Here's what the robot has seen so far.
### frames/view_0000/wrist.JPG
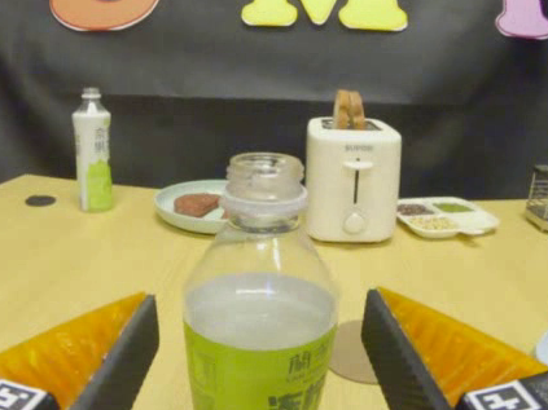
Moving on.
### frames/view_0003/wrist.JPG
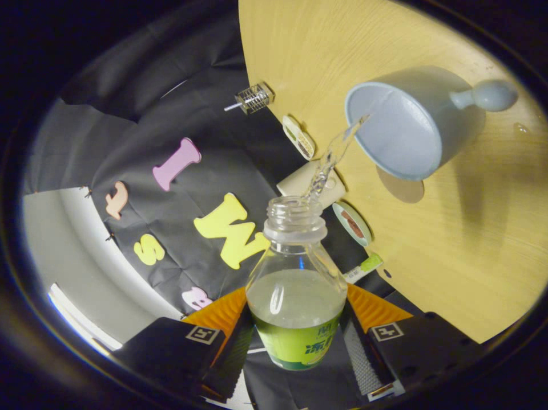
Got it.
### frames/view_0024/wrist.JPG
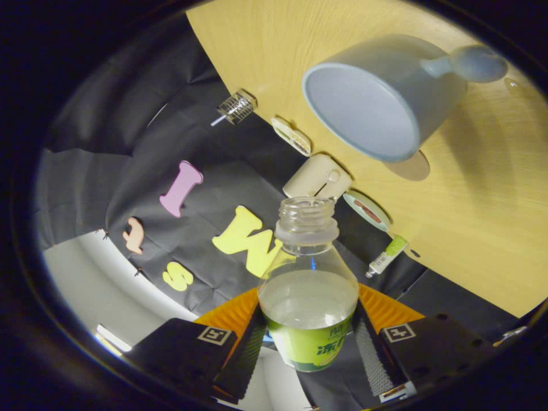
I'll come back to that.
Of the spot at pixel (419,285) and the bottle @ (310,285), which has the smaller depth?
Going with the bottle @ (310,285).

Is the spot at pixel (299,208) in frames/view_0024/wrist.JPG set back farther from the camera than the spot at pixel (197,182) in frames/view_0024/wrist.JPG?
no

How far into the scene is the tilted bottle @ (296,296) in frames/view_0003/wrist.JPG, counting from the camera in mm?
About 83 mm from the camera.

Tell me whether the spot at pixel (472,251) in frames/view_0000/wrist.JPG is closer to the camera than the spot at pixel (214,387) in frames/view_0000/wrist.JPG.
no

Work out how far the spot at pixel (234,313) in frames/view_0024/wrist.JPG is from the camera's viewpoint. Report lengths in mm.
Roughly 92 mm.

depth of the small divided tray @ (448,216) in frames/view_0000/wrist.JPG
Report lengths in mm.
It's roughly 632 mm from the lens.

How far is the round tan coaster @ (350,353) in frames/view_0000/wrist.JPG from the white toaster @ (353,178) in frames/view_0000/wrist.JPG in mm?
They're about 278 mm apart.

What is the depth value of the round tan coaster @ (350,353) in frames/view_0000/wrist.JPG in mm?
That's 318 mm.

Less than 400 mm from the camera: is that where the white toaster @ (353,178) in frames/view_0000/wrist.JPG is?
no

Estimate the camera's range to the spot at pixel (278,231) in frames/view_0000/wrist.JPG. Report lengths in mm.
Looks like 149 mm.

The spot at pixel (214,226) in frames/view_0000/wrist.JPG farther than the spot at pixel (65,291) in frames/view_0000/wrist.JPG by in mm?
Roughly 209 mm farther from the camera.

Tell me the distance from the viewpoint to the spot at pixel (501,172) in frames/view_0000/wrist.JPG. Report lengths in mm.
About 844 mm.

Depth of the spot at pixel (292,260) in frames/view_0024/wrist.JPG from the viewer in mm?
93 mm, roughly.

